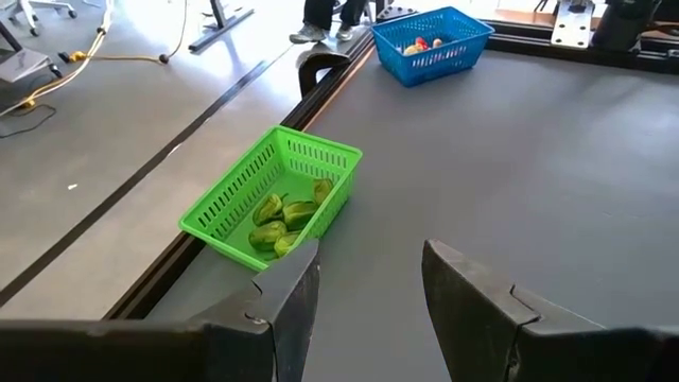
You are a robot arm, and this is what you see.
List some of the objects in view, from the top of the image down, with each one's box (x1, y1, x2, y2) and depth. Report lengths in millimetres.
1. blue plastic basket: [372, 6, 494, 87], 548 mm
2. green plastic basket: [179, 126, 362, 272], 407 mm
3. green pepper: [313, 178, 333, 206], 366 mm
4. green pepper: [253, 193, 285, 226], 351 mm
5. green pepper: [282, 202, 318, 230], 342 mm
6. green pepper: [248, 221, 288, 251], 335 mm

